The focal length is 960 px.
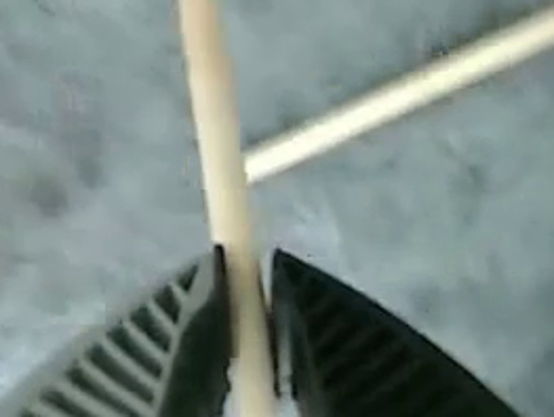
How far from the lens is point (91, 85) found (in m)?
0.20

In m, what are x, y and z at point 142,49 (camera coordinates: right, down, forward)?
(-0.027, -0.032, 0.193)

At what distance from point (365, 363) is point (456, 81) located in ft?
0.34

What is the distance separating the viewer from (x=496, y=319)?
0.771 ft

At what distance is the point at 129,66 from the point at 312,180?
0.05 metres

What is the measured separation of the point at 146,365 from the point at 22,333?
0.454 feet

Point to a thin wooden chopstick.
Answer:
[184, 9]

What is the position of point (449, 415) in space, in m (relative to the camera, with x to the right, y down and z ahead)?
(0.017, 0.021, 0.096)

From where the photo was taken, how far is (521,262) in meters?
0.23

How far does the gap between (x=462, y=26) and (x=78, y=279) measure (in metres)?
0.10

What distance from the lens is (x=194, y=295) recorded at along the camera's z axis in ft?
0.38

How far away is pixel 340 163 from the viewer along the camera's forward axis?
209mm

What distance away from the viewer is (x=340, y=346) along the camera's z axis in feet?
0.35

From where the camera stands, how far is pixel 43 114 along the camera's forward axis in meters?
0.20

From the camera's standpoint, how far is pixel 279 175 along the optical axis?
21.1 cm
